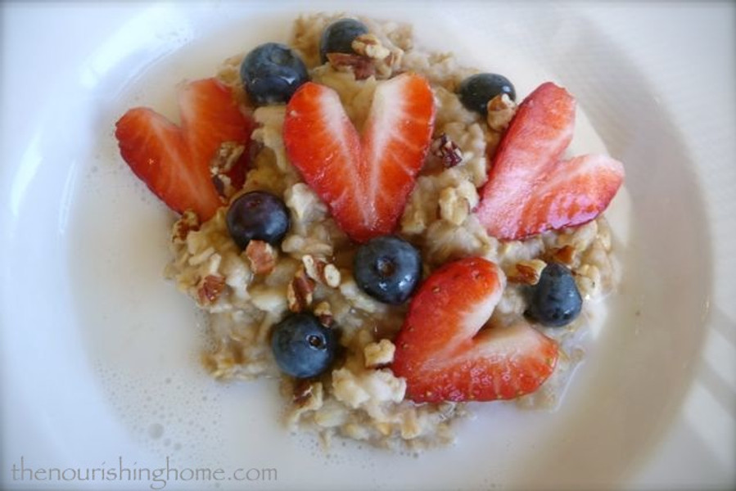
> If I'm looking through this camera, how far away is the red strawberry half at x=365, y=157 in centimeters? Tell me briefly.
Depth: 22.7 cm.
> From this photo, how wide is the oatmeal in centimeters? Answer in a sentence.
I'd put it at 9.2 cm.
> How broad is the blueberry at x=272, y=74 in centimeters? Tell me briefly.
About 1.4 cm, judging by the image.
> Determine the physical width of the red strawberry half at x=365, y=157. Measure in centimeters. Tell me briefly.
Somewhere near 3.2 cm.
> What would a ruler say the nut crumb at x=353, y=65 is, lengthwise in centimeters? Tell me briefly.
Roughly 1.1 cm.
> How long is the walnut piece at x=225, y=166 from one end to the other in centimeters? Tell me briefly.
Roughly 1.2 cm.
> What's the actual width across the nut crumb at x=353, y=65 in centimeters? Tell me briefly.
0.5 cm
